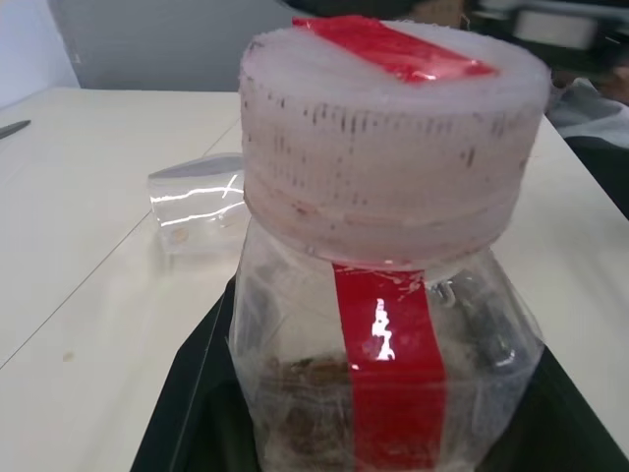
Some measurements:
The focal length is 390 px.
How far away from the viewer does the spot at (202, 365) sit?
about 2.4 in
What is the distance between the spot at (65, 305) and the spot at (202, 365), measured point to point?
about 10.3 in
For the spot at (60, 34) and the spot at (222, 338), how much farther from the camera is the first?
about 27.1 in
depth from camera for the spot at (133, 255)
about 12.1 in
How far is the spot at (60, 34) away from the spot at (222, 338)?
about 37.1 in
